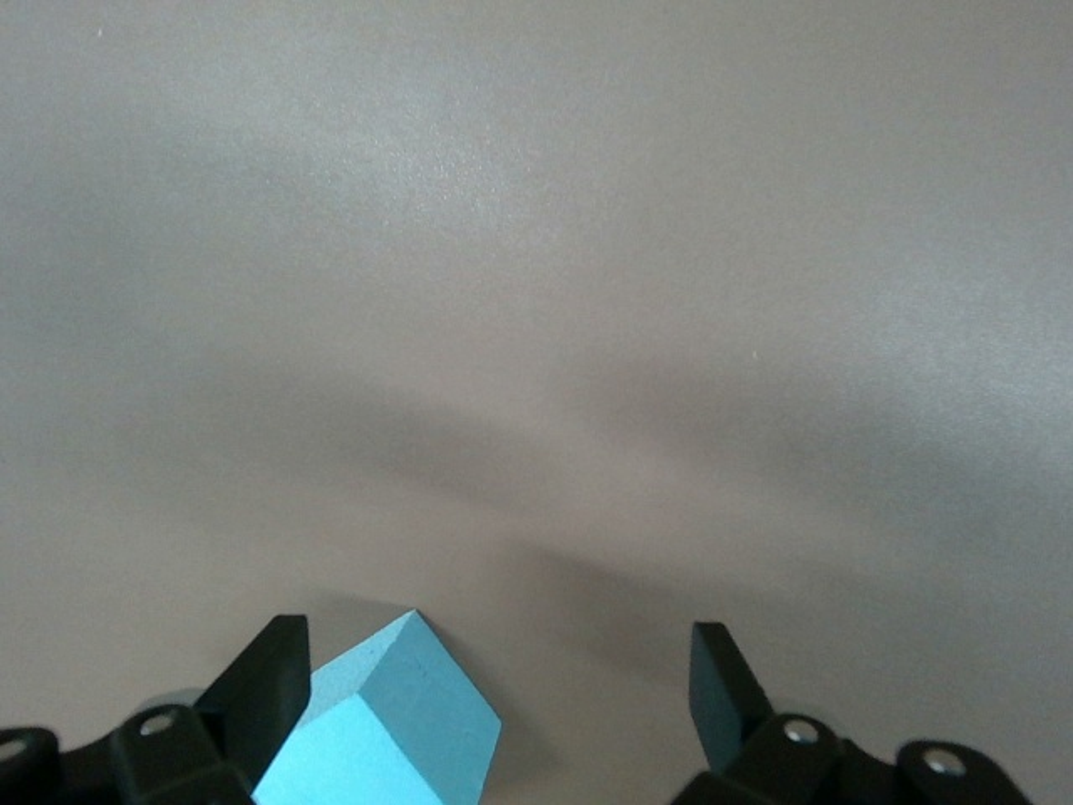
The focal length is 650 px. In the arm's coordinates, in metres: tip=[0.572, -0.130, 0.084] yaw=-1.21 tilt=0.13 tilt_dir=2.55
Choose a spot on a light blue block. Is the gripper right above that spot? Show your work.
Light blue block: pixel (396, 728)
Going straight down, the gripper lands at: (539, 532)
Offset right in the picture: about -0.043 m
Offset up in the picture: about -0.050 m
Picture right, in the arm's axes = (cos(yaw), sin(yaw)) = (cos(-1.21), sin(-1.21)) = (0.353, -0.936)
Picture up, in the arm's axes = (-sin(yaw), cos(yaw)) = (0.936, 0.353)
Move = offset right * picture right + offset up * picture up = -0.043 * (0.353, -0.936) + (-0.050) * (0.936, 0.353) = (-0.062, 0.023) m
Goal = tip + move = (0.572, -0.130) + (-0.062, 0.023) = (0.510, -0.107) m
Distance to move = sqrt((-0.062)^2 + 0.023^2) = 0.066 m
Lined up (within 0.02 m)? 0.066 >= 0.02, so no
